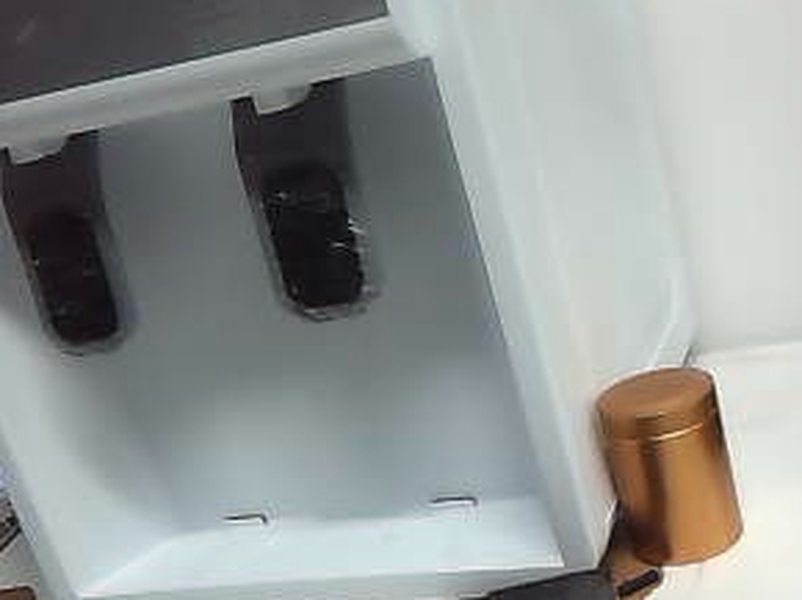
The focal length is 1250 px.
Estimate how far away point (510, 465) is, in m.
0.506
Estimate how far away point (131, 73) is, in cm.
40.4
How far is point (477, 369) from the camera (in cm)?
48.8
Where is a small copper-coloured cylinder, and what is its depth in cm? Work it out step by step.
Location: (656, 413)
Edge pixels: (650, 371), (688, 561)
Apparent size = sqrt((688 - 650)**2 + (561 - 371)**2) = 194 px
Actual size ~ 7.4 cm
Distance from the camera = focal length * actual size / apparent size = 1250 * 7.4 / 194 = 47.7 cm
